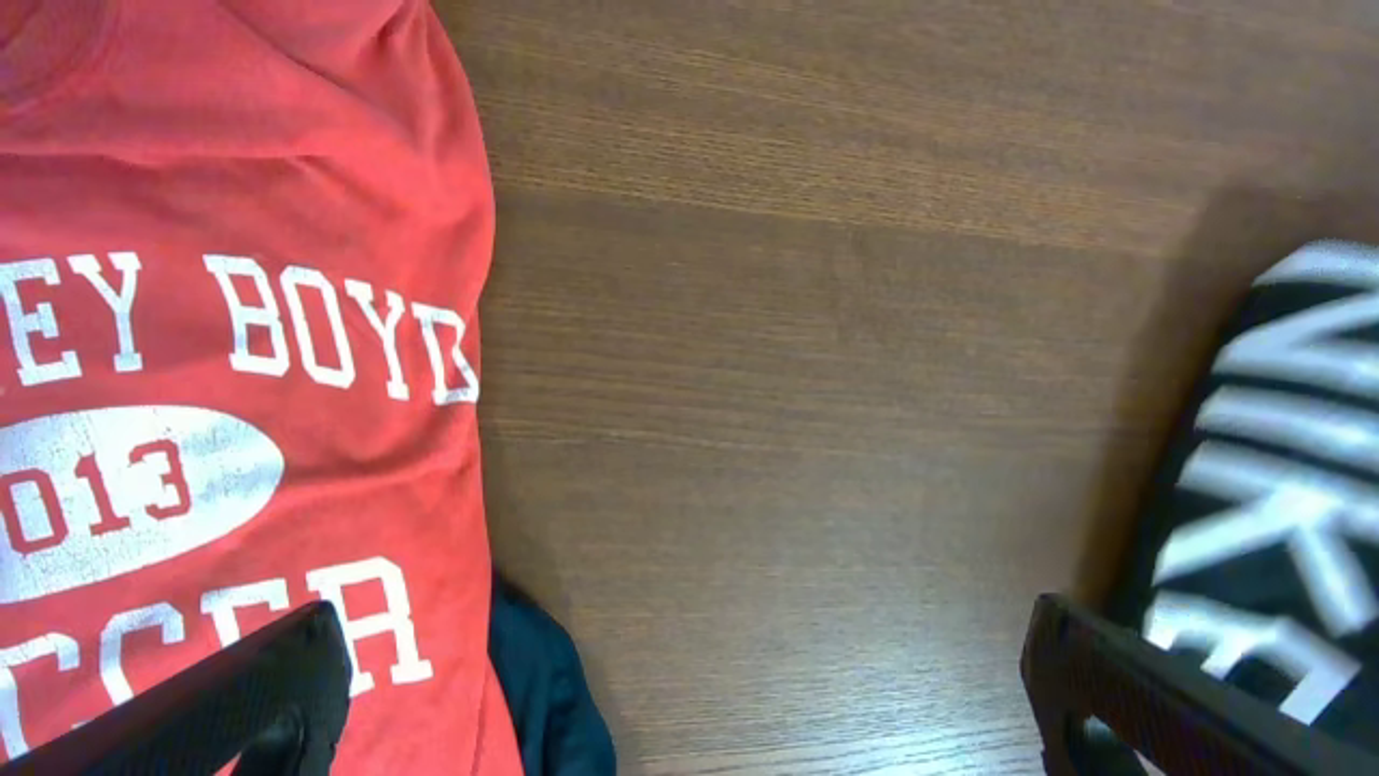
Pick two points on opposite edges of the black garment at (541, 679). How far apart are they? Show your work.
True size ≈ 3.2 cm
Opposite edges: (502, 691), (581, 667)
Size in pixels = √((581 - 502)² + (691 - 667)²) = 83 px
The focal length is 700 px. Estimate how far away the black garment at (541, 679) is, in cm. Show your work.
Distance = focal length × true size / size in pixels = 700 × 3.2 / 83 = 27.0 cm
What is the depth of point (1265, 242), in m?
0.362
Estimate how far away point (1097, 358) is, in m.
0.344
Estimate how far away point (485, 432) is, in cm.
28.8
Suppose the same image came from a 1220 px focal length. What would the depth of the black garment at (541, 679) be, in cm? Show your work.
Distance = focal length × true size / size in pixels = 1220 × 3.2 / 83 = 47.0 cm
